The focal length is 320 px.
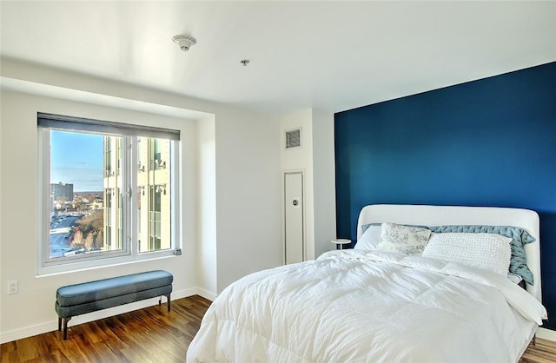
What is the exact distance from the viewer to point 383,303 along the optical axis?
186 centimetres

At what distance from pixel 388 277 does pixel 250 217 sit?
90.2 inches

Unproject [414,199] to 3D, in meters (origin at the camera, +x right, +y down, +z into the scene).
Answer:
(1.61, 0.21, 3.74)

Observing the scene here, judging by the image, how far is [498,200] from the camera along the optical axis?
3.13m

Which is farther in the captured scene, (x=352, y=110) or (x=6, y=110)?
(x=352, y=110)

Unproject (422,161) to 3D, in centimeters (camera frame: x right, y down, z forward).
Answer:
(167, -24, 368)

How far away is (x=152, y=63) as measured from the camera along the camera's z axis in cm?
271

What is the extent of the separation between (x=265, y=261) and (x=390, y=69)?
114 inches

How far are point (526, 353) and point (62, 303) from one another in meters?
4.01

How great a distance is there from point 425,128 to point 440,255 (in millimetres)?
1524

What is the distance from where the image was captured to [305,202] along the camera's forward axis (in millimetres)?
4320

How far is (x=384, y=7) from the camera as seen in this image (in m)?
1.94

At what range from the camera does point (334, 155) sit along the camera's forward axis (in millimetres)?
4543

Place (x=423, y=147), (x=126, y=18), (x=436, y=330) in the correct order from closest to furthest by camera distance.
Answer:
(x=436, y=330)
(x=126, y=18)
(x=423, y=147)

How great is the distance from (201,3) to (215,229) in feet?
8.85

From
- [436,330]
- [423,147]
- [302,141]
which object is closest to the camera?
[436,330]

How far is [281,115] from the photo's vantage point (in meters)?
4.67

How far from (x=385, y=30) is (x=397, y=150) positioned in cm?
195

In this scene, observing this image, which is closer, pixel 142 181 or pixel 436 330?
pixel 436 330

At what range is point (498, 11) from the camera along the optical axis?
6.63ft

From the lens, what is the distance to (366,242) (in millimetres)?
3555

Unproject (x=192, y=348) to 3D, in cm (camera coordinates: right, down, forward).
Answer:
(-64, 124, 237)
